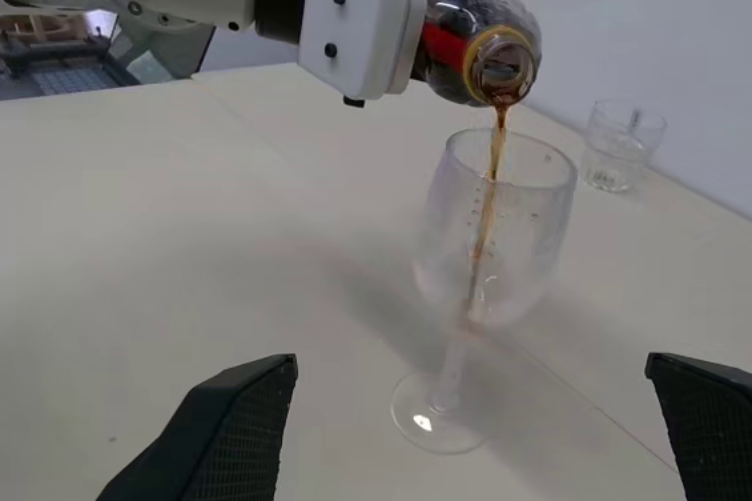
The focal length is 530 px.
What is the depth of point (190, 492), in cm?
6.1
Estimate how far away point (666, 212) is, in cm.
61.2
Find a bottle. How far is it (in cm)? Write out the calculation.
Location: (481, 45)
Edge pixels: (418, 53), (541, 53)
Apparent size = 541 − 418 = 123 px
Physical size ≈ 5.4 cm
Distance from the camera = focal length × physical size / apparent size = 530 × 5.4 / 123 = 23.3 cm
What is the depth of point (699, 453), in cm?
8.5
